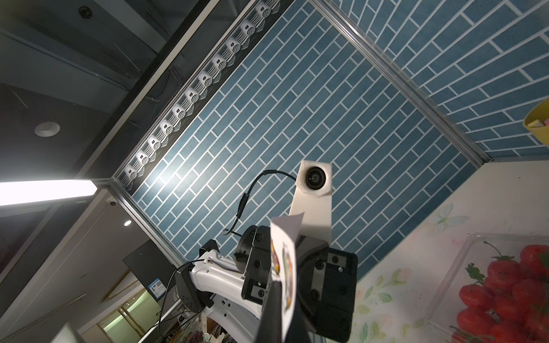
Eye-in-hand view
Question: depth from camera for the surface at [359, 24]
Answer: 0.652 metres.

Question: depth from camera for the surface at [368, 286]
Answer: 0.604 metres.

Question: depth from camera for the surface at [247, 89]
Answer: 0.737 metres.

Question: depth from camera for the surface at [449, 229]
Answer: 0.521 metres.

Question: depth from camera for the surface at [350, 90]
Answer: 0.693 metres.

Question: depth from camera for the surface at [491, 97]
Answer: 0.480 metres.

